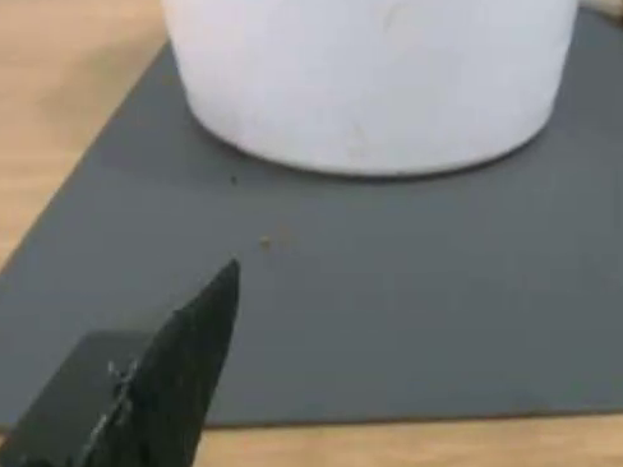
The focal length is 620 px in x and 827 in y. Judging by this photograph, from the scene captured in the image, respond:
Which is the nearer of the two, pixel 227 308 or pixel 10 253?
pixel 227 308

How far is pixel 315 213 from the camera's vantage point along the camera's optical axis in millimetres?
243

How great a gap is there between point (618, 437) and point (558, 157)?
5.53 inches

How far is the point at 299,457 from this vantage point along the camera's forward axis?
0.524ft

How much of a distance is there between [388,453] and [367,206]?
0.329 ft

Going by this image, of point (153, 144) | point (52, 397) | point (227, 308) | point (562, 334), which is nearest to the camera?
point (52, 397)

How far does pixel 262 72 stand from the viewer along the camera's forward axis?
0.246 metres

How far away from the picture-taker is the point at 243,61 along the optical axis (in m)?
0.248

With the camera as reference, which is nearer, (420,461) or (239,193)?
(420,461)

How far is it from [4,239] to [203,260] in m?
0.074

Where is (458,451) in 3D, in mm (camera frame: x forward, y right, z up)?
(156, 38, -42)

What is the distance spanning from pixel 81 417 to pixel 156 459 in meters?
0.014

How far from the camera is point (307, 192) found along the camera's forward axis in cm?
25.5

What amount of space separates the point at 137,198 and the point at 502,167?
0.149 meters

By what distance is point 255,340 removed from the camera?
0.623ft

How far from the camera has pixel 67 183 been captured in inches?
10.53

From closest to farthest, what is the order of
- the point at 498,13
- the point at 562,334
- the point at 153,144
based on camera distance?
the point at 562,334, the point at 498,13, the point at 153,144

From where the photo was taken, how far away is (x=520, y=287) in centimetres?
20.1

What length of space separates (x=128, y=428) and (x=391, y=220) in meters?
0.155

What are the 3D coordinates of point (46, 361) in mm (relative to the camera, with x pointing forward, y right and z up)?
(187, -72, -27)

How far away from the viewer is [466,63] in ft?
0.765

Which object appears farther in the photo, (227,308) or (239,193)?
(239,193)

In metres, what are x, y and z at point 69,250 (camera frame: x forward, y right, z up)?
(0.230, -0.080, -0.005)
